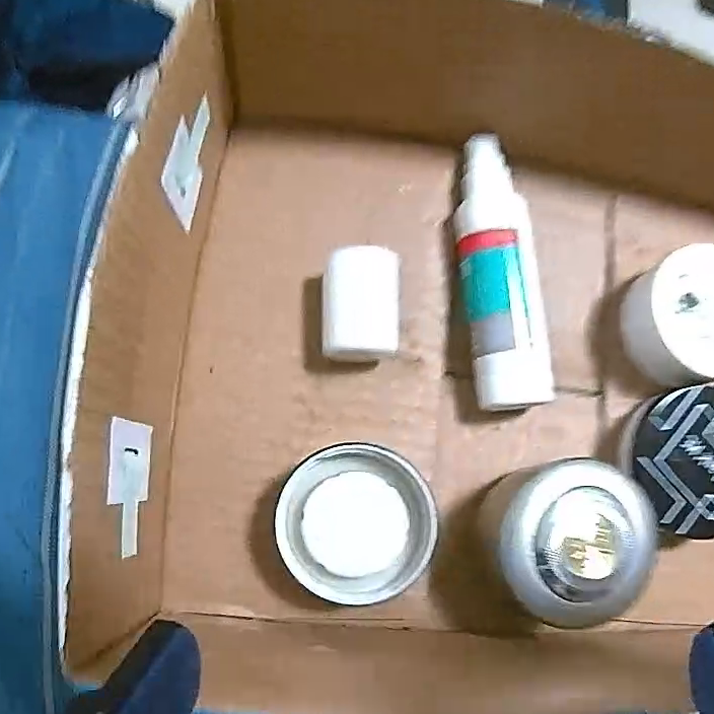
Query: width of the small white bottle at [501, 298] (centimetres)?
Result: About 3.4cm.
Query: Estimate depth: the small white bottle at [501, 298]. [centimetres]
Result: It's roughly 26.8cm from the lens.
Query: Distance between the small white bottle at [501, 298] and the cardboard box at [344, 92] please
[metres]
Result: approx 0.121m
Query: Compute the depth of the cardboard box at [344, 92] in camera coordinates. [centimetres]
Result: Estimated at 25.0cm.
